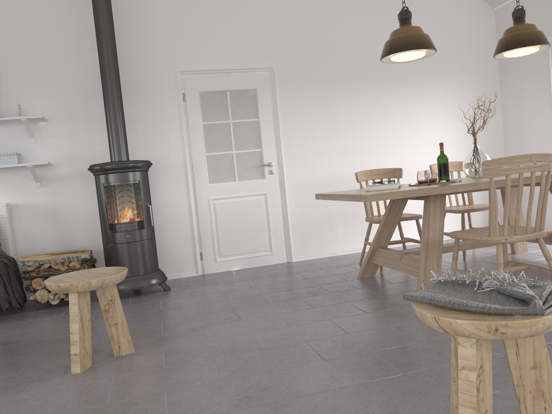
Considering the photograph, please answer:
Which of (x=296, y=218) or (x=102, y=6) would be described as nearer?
(x=102, y=6)

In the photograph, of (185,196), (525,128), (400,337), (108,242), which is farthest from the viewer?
(525,128)

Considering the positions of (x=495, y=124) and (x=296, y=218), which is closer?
(x=296, y=218)

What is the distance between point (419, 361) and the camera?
2203 millimetres

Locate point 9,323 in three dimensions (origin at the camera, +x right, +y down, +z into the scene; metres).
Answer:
(-2.04, 0.89, 3.65)

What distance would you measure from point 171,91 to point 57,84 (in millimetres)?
1047

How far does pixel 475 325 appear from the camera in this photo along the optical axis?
1.26 m

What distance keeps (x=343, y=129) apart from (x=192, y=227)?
6.35 ft

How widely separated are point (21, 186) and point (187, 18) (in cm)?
228

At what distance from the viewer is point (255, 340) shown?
2707 millimetres

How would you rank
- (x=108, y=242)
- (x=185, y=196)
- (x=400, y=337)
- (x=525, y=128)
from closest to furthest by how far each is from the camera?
(x=400, y=337)
(x=108, y=242)
(x=185, y=196)
(x=525, y=128)

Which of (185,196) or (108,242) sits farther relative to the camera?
(185,196)

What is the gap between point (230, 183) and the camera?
4.94m

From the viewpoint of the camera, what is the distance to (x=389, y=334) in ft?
8.53

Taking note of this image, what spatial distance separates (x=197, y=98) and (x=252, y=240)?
61.1 inches

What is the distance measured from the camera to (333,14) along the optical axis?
5.14 meters

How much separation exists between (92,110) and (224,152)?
133 cm

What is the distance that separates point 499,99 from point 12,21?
527cm

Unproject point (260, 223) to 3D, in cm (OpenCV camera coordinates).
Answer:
(-16, 17, 503)

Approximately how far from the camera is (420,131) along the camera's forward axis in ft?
17.9

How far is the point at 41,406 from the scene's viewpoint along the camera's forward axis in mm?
2121

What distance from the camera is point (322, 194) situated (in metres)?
3.77

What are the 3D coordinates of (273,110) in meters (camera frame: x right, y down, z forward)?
(-0.03, -1.01, 5.04)
